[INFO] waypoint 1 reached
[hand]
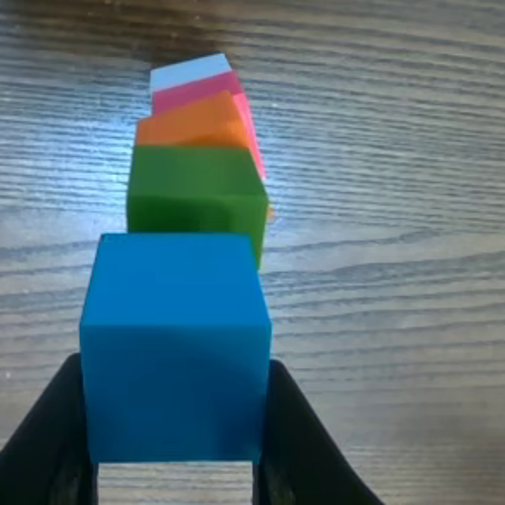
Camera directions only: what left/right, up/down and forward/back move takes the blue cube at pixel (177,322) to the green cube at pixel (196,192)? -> Right by 0.3 centimetres, up by 1.8 centimetres, forward by 2.9 centimetres
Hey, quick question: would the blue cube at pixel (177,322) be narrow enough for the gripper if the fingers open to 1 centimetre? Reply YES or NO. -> NO
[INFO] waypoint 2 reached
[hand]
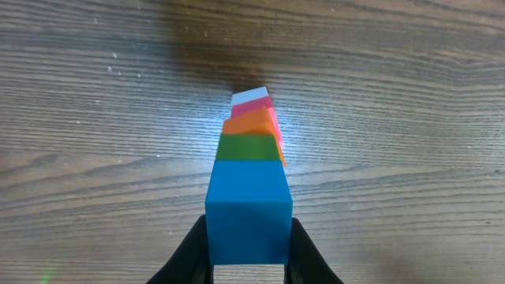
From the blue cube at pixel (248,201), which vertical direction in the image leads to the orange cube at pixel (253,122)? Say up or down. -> Up
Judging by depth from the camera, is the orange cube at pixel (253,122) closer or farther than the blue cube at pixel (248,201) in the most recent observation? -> Farther
